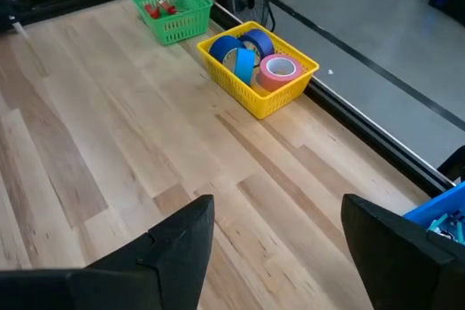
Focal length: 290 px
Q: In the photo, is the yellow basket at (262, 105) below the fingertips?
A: No.
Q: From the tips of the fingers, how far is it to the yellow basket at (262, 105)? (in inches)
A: approx 11.2 inches
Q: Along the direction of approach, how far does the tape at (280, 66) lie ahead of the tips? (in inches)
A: That'd be 13.4 inches.
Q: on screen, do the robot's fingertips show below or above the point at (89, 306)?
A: In the picture, the robot's fingertips are above the point at (89, 306).
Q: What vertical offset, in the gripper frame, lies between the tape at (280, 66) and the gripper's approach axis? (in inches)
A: 1.2 inches up relative to the gripper axis.
